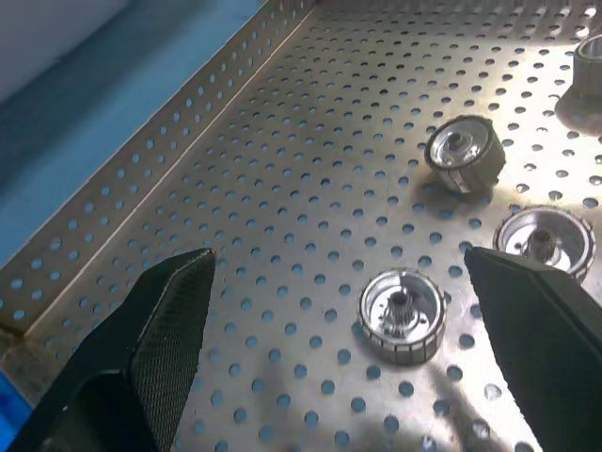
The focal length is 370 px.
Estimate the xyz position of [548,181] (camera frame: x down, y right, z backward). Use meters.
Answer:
(-0.024, 0.134, -0.196)

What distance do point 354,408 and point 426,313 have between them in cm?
5.3

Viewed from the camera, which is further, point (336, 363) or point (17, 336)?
point (17, 336)

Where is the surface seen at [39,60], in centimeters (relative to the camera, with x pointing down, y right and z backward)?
(-20.1, -31.5, -44.5)

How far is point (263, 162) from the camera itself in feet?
0.860

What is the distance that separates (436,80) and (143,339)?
268mm

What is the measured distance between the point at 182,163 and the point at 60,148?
0.156m

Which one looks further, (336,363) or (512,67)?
(512,67)

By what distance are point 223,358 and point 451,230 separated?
13.6cm

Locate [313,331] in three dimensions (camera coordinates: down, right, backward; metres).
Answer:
(0.053, 0.007, -0.184)

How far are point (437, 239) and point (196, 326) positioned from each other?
14.7cm

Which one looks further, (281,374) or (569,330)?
(281,374)

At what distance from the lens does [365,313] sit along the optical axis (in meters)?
0.173

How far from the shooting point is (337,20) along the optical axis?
1.147 feet

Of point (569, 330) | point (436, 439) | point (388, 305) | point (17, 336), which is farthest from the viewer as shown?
point (17, 336)

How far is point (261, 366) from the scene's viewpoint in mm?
181

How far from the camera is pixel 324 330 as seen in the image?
0.183m

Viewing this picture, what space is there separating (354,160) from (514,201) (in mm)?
96

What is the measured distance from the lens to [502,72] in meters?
0.250

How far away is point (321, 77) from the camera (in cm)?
30.3

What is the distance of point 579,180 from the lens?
191 millimetres

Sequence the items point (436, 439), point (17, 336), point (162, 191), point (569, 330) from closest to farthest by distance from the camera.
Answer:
point (569, 330)
point (436, 439)
point (17, 336)
point (162, 191)

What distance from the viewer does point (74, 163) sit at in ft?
1.090
